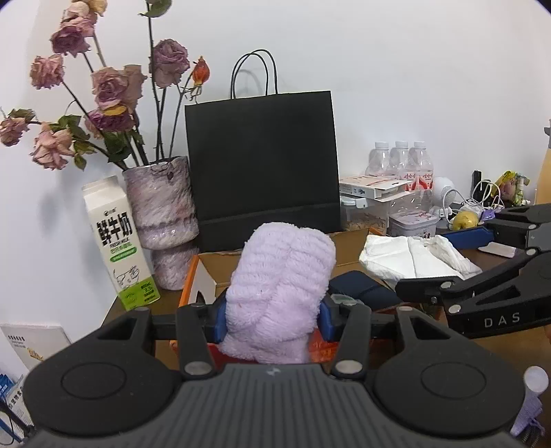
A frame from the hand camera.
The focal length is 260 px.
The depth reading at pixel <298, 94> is 0.388 m.
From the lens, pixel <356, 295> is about 0.339 m away.
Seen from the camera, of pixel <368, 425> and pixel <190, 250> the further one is pixel <190, 250>.
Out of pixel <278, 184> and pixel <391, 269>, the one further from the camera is pixel <278, 184>.
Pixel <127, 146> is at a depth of 0.359 m.
